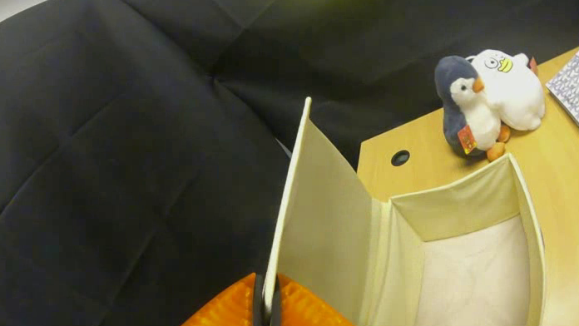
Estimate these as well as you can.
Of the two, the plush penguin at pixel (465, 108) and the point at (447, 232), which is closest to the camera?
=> The point at (447, 232).
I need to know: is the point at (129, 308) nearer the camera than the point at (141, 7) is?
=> Yes.
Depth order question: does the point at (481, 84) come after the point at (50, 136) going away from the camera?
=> No.
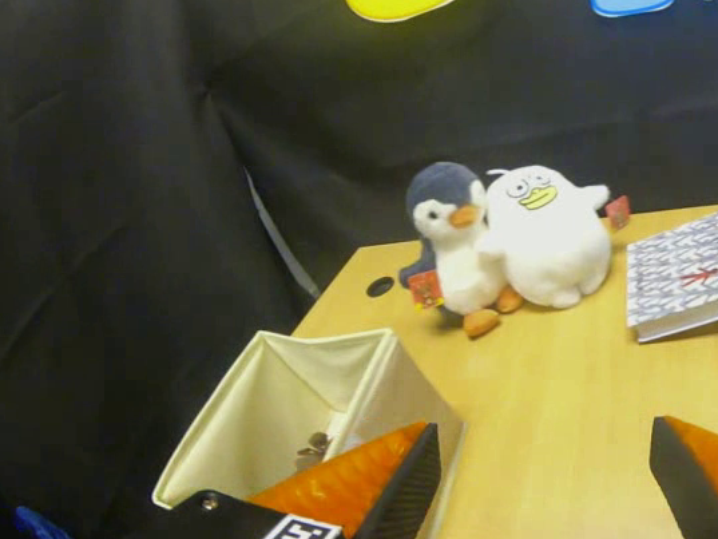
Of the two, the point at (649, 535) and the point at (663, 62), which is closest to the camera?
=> The point at (649, 535).
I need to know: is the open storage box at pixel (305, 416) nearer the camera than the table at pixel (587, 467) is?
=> No.
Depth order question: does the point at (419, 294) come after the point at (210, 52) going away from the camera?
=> No.
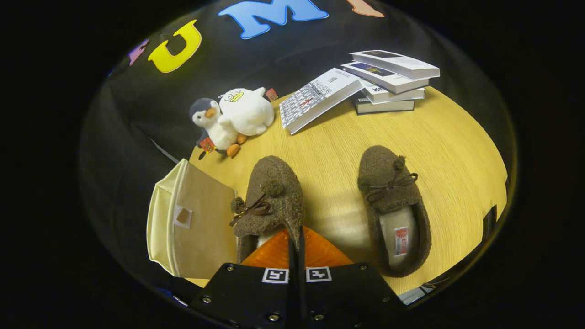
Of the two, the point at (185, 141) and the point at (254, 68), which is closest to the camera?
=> The point at (254, 68).
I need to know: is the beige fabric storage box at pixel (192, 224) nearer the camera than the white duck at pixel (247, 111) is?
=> Yes.
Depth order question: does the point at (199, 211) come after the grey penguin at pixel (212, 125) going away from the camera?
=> No.
